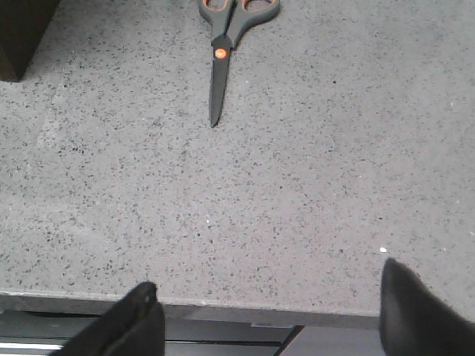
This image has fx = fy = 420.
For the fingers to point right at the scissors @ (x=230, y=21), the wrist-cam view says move up.
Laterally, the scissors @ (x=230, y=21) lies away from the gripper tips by 4.1 cm left.
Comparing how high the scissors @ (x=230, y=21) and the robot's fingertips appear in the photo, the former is higher.
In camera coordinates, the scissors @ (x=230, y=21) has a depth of 41.0 cm.
